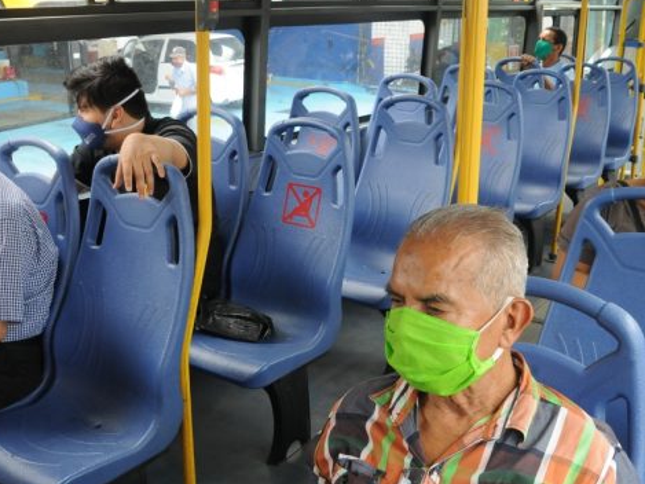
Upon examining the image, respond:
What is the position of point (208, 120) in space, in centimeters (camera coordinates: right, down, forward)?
(-32, -35, 232)

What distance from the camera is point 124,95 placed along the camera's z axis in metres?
2.90

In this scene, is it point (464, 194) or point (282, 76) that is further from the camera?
point (282, 76)

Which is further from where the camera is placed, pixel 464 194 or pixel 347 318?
pixel 347 318

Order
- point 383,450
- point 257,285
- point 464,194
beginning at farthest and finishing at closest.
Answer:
point 257,285 > point 464,194 > point 383,450

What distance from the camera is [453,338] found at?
1318mm

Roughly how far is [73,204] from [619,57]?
5.53 metres

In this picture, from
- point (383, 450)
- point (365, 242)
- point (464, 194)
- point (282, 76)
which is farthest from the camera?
point (282, 76)

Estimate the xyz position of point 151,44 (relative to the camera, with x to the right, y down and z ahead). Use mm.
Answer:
(-902, -1046, 4330)

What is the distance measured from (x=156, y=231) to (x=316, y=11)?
3238 millimetres

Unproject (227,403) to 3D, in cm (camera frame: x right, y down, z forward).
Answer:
(-41, 71, 354)

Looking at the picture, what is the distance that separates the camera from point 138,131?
297cm

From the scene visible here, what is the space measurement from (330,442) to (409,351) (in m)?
0.23

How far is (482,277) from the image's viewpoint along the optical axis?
1341 millimetres

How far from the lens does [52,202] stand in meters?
3.32

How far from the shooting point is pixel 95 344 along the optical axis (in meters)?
2.58

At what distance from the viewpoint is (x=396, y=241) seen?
409 cm

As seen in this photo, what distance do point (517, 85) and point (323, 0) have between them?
1551mm

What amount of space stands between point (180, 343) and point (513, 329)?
4.06 feet

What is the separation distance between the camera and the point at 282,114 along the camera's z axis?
5.40m

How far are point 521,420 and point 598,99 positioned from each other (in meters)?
5.50

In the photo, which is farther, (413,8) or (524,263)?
(413,8)

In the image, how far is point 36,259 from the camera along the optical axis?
8.28 feet
